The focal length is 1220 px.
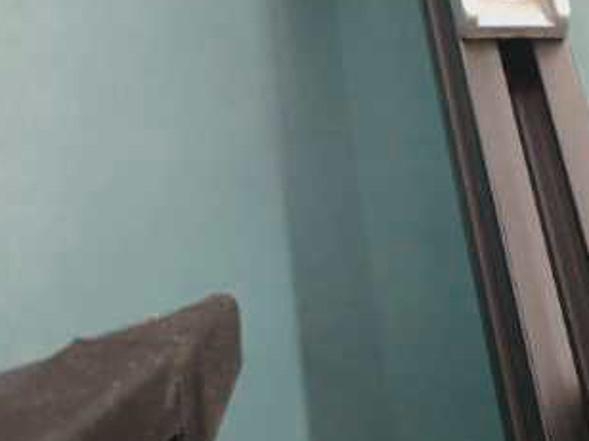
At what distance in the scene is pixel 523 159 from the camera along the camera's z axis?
18.9cm

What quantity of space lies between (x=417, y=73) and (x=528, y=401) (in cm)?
9.8

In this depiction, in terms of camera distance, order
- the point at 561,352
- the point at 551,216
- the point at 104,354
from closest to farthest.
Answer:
the point at 104,354, the point at 561,352, the point at 551,216

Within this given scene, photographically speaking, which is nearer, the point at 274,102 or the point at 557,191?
the point at 557,191

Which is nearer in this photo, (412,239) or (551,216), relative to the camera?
(551,216)

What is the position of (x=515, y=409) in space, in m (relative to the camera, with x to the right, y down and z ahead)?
(0.032, 0.027, 0.174)

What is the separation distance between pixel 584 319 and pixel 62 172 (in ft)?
0.335

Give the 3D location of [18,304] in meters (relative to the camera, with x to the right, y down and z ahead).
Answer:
(-0.046, 0.014, 0.208)

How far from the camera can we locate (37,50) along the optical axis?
246mm

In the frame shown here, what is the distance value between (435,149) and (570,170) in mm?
51

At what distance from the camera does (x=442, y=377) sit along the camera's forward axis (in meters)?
0.203

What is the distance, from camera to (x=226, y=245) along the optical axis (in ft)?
0.716

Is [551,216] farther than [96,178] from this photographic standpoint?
No

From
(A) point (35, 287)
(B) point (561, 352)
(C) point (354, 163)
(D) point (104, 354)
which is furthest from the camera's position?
(C) point (354, 163)

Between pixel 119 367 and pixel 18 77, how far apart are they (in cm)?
12.2

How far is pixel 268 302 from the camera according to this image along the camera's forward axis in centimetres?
21.1

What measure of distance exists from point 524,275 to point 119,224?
7.9cm

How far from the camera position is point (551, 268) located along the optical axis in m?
0.177

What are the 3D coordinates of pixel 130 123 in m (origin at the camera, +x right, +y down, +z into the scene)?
(-0.031, -0.018, 0.235)

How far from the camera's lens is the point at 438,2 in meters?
0.221

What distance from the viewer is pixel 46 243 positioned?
0.709 feet

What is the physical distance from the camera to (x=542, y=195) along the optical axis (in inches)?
7.50

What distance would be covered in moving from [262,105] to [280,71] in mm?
10
